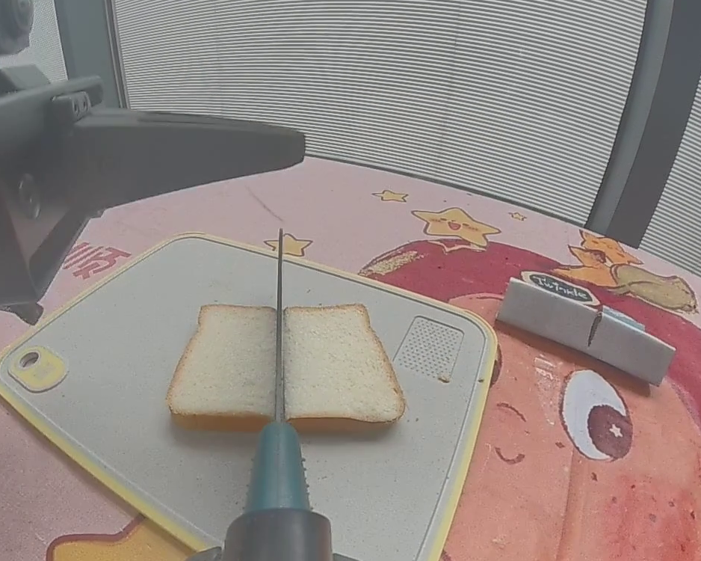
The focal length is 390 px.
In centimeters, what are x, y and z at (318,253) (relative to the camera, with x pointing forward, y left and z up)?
(30.2, 2.4, 2.1)

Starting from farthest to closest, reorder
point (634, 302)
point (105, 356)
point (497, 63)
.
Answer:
point (497, 63), point (634, 302), point (105, 356)

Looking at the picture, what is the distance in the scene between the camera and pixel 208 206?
36.7cm

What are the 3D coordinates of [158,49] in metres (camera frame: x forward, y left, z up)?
(1.009, 0.530, 0.713)

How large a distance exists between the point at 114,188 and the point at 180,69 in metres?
1.162

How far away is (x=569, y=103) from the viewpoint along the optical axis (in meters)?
0.704

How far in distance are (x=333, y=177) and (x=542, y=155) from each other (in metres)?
0.534

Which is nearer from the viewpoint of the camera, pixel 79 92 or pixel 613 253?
pixel 79 92

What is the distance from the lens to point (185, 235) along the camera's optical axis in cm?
30.9

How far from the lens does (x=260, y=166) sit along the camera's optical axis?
126 mm

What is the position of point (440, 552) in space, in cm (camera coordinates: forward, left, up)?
(12.2, -3.7, -9.7)

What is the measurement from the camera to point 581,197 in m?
0.770

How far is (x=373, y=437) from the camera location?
6.38 inches

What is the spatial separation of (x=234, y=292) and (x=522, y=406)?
18.2 cm

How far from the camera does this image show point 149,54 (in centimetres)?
103.2

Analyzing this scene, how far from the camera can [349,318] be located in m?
0.211

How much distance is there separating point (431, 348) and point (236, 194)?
274mm

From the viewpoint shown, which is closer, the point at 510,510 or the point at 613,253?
the point at 510,510

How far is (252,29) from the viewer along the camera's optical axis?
34.89 inches

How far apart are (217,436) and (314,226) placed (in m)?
0.224

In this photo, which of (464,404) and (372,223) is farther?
(372,223)

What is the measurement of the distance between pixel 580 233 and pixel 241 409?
0.408 meters

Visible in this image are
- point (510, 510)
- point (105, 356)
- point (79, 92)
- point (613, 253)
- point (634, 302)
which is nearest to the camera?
point (79, 92)
